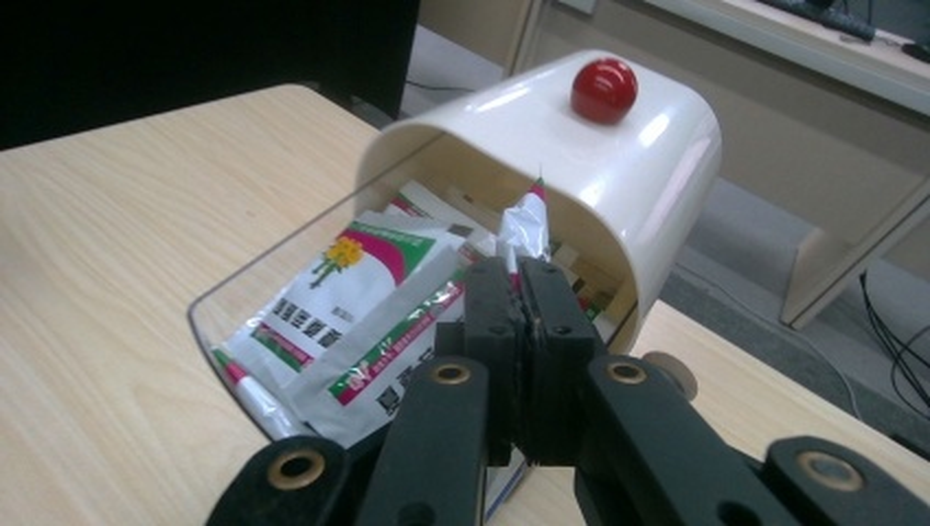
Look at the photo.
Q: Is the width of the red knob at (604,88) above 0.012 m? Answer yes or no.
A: yes
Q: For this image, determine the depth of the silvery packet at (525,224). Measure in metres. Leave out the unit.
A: 0.136
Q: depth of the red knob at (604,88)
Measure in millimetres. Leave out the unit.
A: 184
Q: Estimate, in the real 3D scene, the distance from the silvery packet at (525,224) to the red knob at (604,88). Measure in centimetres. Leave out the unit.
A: 8.3
